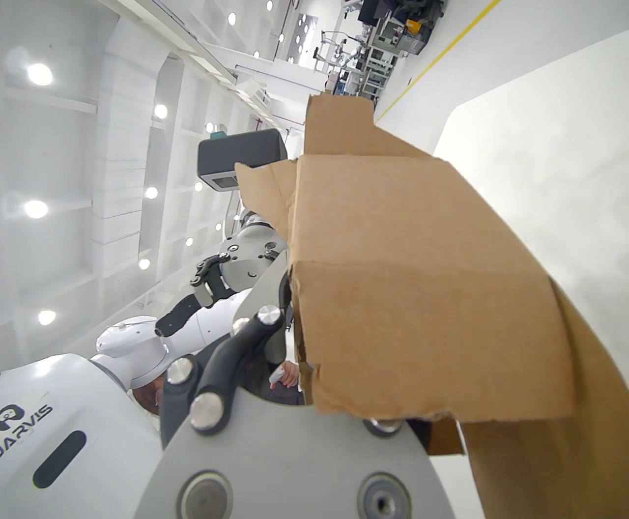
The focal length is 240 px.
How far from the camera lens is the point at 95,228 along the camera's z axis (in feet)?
12.208

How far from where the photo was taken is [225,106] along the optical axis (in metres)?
5.548

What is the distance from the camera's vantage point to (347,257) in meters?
0.073

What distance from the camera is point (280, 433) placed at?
0.053 meters

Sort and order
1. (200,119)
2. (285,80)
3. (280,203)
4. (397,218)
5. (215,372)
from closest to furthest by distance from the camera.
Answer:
(215,372)
(397,218)
(280,203)
(200,119)
(285,80)

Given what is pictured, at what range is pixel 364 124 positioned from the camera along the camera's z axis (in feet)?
0.406

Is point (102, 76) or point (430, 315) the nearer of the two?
point (430, 315)

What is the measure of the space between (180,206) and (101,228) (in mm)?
1601

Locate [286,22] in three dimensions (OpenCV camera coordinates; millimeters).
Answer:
(-504, -5921, 5823)

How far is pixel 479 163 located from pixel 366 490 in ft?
1.525

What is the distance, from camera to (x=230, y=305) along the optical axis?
55.1 cm

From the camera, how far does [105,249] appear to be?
3854mm

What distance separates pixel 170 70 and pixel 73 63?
1.631 m

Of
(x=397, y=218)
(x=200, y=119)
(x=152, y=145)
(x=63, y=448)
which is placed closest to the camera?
(x=397, y=218)

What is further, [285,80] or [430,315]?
[285,80]

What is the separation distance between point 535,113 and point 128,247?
5.358m

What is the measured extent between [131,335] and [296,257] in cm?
55.8

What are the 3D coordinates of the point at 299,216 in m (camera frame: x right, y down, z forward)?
(-0.003, -0.012, 0.086)

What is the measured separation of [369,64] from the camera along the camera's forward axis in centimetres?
449.4

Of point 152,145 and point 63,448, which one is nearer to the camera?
point 63,448

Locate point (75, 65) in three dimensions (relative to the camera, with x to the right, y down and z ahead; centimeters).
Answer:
(-298.9, -237.8, 273.7)

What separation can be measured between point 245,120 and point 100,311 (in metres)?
5.664

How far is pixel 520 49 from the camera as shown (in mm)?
1157
